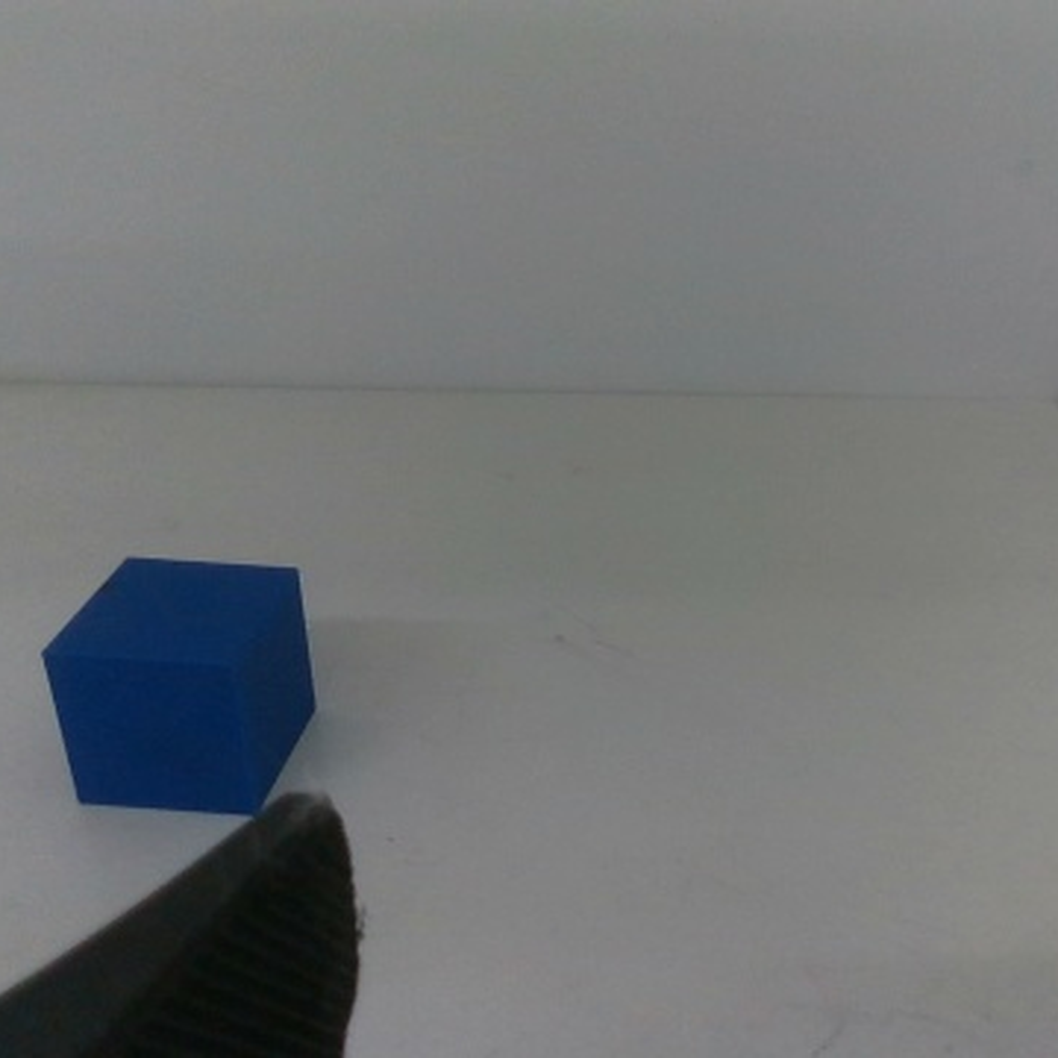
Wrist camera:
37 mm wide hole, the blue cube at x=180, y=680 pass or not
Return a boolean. false
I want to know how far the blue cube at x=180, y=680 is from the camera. Maybe 350 mm.
